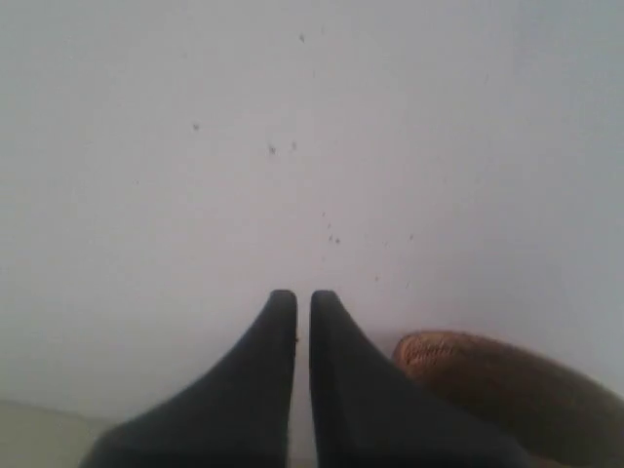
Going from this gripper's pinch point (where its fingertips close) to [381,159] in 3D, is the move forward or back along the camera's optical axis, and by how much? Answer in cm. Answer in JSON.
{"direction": "forward", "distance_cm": 42.1}

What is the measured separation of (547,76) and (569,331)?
0.997ft

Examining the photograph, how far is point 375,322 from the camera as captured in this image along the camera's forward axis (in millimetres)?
587

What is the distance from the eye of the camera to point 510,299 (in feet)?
1.897

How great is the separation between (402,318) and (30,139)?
0.475m

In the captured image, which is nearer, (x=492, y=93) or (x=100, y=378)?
(x=492, y=93)

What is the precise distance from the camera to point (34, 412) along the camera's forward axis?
2.028ft

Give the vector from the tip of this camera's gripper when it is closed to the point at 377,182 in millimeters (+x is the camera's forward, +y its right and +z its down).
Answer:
(427, 76, -66)

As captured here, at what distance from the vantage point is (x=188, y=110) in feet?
1.744

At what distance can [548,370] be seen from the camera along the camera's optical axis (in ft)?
1.879

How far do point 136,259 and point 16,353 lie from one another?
0.201 m

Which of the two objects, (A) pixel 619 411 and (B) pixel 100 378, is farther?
(B) pixel 100 378

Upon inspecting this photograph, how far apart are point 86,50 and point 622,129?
1.925 feet

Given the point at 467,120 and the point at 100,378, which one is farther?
the point at 100,378

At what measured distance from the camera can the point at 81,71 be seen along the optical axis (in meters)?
0.524

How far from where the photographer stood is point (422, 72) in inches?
20.44

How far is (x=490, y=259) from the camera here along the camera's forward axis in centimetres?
56.7

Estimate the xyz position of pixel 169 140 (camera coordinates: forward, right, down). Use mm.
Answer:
(539, -158, -80)

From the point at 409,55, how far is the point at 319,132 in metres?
0.126

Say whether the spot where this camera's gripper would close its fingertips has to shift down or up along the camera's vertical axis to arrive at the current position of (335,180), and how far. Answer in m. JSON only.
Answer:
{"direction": "up", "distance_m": 0.068}

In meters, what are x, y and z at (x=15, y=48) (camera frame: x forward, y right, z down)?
(0.520, -0.317, -0.176)

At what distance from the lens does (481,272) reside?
0.571m

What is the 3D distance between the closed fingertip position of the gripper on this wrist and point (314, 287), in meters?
0.461

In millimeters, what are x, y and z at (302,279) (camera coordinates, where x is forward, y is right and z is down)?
(575, -9, 80)
